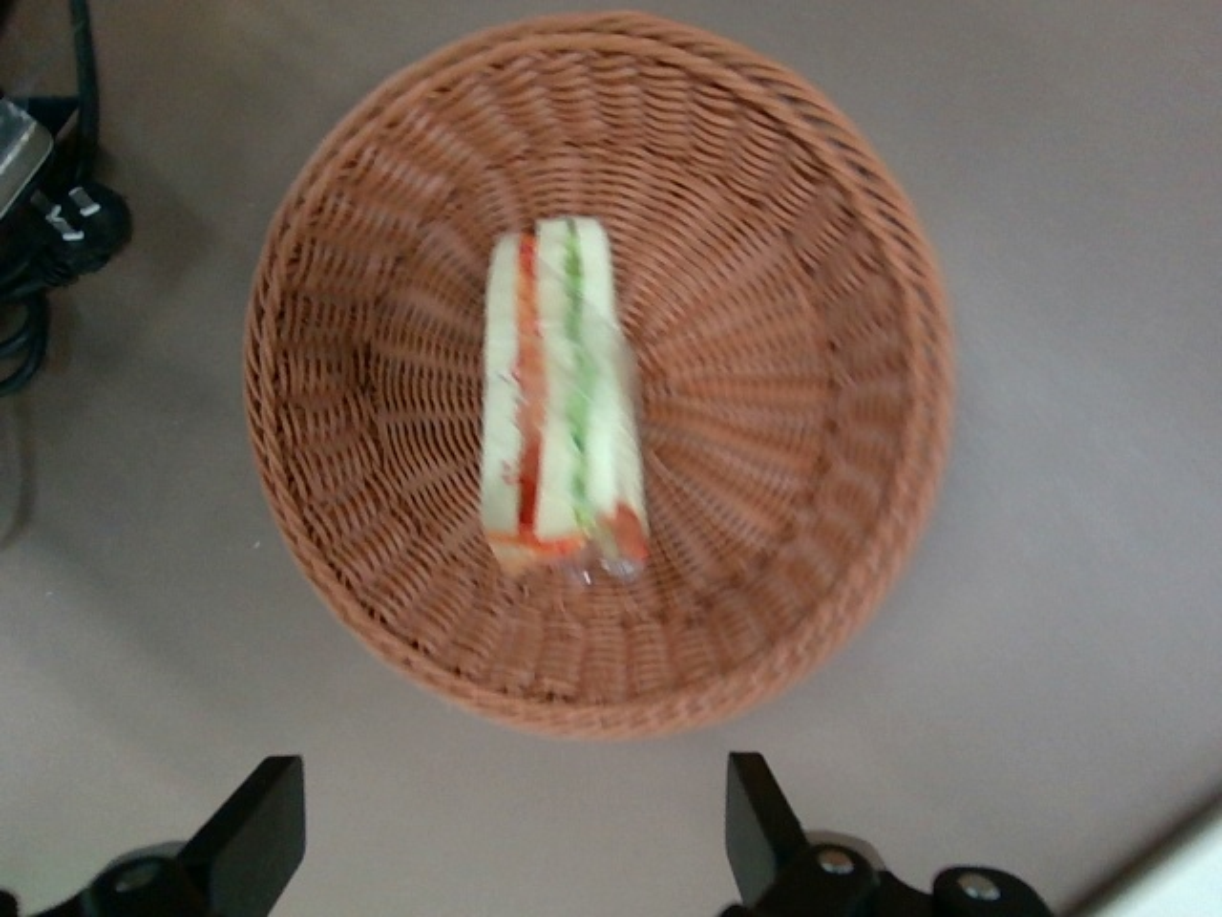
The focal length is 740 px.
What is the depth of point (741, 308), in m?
0.327
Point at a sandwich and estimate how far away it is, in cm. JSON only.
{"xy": [562, 407], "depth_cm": 25.6}
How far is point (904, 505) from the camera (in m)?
0.290
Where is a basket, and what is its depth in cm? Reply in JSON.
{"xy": [802, 575], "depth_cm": 32.5}
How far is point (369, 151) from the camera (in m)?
0.299
